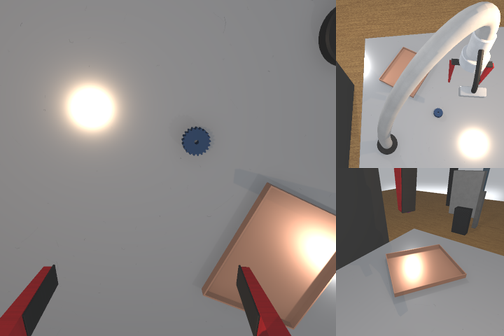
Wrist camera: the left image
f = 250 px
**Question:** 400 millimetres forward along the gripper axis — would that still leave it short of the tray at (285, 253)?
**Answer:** nope

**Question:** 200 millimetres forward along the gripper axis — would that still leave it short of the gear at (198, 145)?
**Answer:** yep

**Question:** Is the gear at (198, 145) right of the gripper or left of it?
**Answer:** From what I can see, right.

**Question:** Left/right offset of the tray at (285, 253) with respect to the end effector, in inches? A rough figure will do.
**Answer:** Approximately 9 inches to the right.

